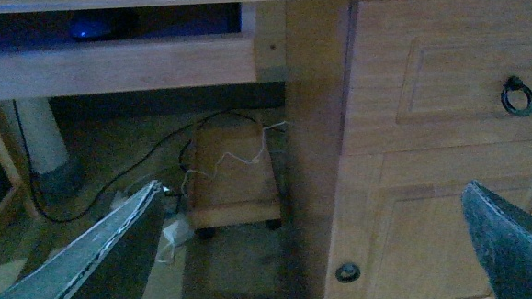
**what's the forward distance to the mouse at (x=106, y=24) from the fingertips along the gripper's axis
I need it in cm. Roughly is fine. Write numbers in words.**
Twenty-seven centimetres

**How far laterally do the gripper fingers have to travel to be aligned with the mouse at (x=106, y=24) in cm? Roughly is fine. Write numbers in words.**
Seventeen centimetres to the left

